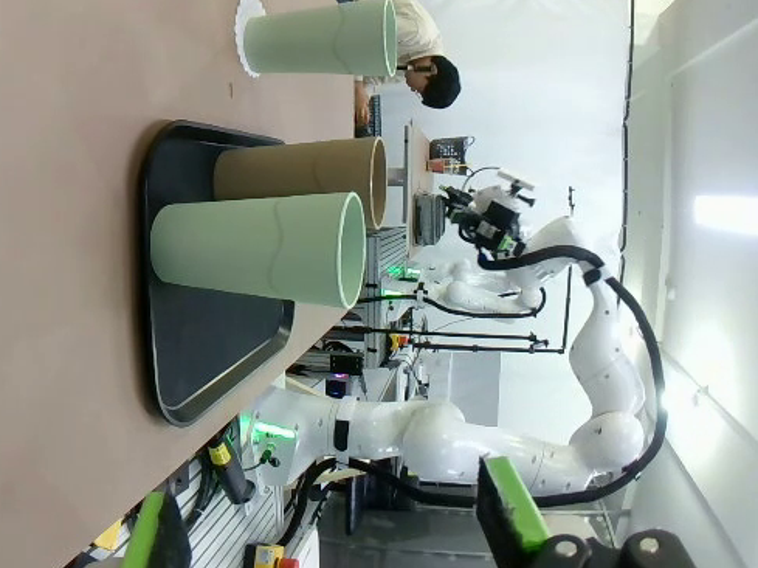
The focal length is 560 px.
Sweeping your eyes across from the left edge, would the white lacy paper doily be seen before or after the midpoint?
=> before
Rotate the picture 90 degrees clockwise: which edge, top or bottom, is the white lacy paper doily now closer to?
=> top
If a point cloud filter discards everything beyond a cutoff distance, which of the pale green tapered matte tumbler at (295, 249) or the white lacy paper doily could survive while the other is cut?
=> the pale green tapered matte tumbler
